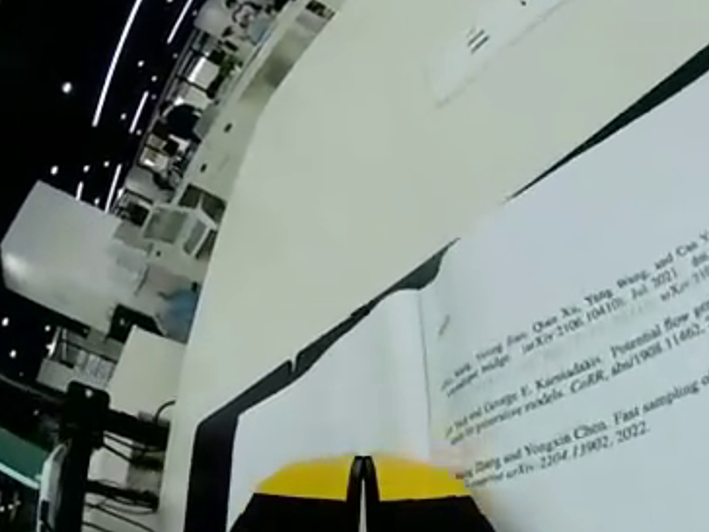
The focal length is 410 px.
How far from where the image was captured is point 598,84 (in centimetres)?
12.8

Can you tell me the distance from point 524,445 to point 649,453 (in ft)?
0.117

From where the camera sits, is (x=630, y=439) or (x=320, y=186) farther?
(x=320, y=186)

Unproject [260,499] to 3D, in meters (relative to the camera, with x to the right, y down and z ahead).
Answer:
(-0.021, 0.051, 0.077)

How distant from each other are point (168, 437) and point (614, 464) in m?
0.538

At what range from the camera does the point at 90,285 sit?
3.536m

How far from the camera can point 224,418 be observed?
1.020 feet

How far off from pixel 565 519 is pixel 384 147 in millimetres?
237

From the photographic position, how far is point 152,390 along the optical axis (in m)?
1.509

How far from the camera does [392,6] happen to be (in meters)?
0.409

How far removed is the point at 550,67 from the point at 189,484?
41.7 centimetres

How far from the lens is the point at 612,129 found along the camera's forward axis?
0.366 ft

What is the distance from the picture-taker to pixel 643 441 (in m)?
0.068

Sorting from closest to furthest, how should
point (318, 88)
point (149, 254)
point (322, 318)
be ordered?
point (322, 318) → point (318, 88) → point (149, 254)

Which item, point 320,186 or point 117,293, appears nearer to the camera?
point 320,186

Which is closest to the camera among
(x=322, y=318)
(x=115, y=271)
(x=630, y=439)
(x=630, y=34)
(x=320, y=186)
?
(x=630, y=439)

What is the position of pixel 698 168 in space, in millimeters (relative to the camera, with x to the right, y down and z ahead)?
(90, -26, 78)

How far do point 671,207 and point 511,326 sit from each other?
0.058m

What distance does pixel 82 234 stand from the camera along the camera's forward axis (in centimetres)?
370.2

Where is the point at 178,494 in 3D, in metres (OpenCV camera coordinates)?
(-0.184, 0.235, 0.351)

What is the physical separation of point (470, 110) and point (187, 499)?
0.387m

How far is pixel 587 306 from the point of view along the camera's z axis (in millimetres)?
96

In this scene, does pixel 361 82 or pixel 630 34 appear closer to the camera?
pixel 630 34
